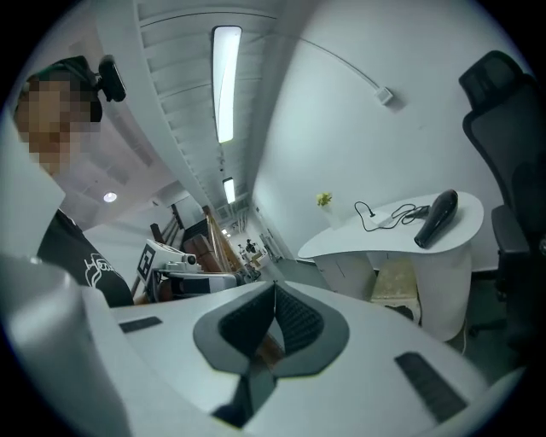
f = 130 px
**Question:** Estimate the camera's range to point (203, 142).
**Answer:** The camera is 5.2 ft from point (203, 142).

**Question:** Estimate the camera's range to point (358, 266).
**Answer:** The camera is 2.6 ft from point (358, 266).

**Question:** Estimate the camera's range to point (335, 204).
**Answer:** The camera is 4.1 ft from point (335, 204).

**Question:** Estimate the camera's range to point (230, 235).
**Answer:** The camera is 14.0 ft from point (230, 235).

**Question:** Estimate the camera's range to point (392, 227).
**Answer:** The camera is 1.6 ft from point (392, 227).

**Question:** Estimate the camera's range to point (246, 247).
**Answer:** The camera is 14.0 ft from point (246, 247).

